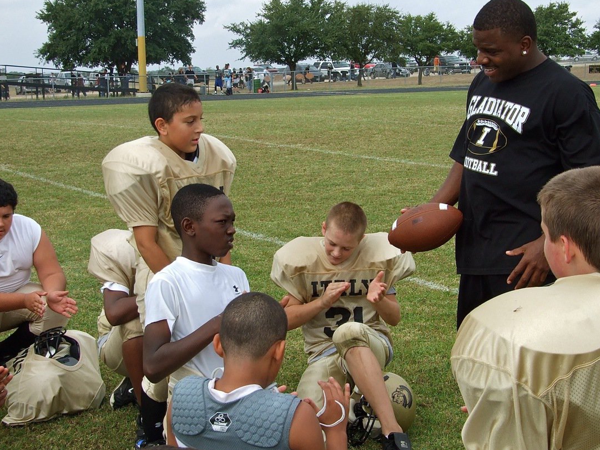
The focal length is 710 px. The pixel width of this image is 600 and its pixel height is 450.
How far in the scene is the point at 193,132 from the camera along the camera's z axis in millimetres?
3396

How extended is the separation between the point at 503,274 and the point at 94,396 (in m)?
2.20

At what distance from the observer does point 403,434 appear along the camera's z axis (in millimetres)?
3163

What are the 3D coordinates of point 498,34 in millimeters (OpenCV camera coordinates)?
(840, -805, 2976)

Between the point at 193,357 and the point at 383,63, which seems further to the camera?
the point at 383,63

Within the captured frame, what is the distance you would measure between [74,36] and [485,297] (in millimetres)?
54497

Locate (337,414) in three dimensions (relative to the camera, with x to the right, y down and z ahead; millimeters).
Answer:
(123, 620, 2310)

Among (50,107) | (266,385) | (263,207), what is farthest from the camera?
(50,107)

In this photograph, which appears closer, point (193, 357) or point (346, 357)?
point (193, 357)

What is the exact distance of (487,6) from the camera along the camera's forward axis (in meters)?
3.04

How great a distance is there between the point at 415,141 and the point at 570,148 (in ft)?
33.8

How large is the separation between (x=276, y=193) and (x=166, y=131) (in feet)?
18.4

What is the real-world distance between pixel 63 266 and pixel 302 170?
508 cm

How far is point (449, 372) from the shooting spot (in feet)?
13.2

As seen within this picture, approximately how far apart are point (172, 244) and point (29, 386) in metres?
1.06

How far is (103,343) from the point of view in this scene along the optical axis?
3.86 meters

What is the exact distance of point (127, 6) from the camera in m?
51.0

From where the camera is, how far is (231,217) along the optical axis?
9.81 ft

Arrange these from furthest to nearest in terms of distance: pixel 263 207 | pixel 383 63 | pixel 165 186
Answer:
pixel 383 63, pixel 263 207, pixel 165 186

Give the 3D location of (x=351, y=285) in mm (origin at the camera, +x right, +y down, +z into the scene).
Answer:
(269, 316, 3686)

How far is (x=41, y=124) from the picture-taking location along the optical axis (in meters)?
18.0

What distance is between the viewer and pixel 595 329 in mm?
1614

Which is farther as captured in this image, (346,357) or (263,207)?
(263,207)
